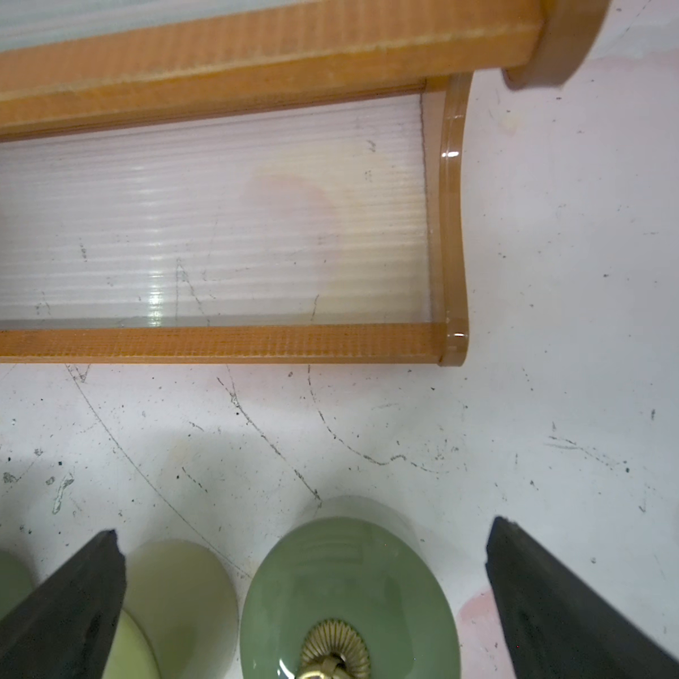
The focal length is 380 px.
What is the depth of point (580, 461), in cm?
19.9
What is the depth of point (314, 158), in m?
0.269
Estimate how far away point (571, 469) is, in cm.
19.9
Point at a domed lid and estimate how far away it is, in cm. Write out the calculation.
Pixel: (339, 571)
Edges: (246, 598), (445, 598)
Apparent size = 445 - 246 = 199 px
Actual size: about 7.7 cm
Depth = focal length * actual size / apparent size = 380 * 7.7 / 199 = 14.7 cm
